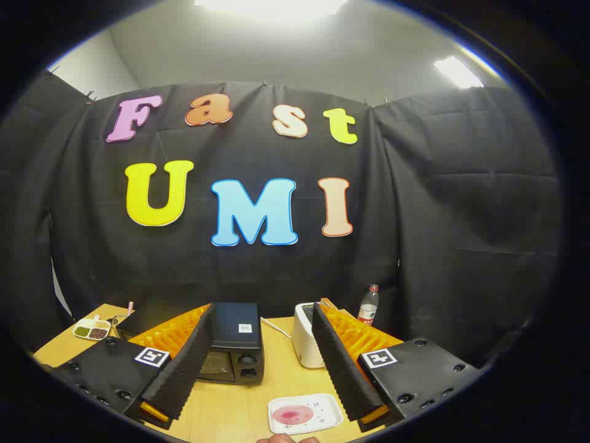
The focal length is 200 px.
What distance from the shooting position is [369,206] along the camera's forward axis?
3.082 ft

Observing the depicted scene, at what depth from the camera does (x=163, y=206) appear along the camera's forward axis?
67.0 cm

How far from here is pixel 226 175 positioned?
2.495 feet

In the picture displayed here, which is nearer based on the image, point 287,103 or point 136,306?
point 136,306

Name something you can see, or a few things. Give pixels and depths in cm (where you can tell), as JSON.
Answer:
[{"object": "white toaster", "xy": [305, 344], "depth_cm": 41.0}, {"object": "red label", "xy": [367, 306], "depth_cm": 62.6}, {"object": "black toaster oven", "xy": [235, 344], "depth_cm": 31.4}, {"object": "white square plate", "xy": [329, 407]}, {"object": "wooden table", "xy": [246, 406]}]

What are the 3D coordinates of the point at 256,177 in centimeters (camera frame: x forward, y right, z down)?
(80.0, -15.7, -21.2)

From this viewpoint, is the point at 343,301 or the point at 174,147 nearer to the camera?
the point at 174,147

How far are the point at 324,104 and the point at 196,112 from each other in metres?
0.702

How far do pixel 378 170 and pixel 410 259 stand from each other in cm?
53.1

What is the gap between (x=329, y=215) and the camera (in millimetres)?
889

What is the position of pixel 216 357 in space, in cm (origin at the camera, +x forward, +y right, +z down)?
(28.0, -14.6, 31.5)

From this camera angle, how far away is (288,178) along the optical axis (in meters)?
0.844

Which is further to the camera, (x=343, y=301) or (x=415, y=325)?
(x=343, y=301)

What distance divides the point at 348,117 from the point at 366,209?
61.8 cm

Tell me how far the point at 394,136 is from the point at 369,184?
0.388 m

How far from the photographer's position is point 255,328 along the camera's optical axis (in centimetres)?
39.4

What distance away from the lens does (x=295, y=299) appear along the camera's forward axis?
32.45 inches

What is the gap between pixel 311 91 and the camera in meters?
0.929
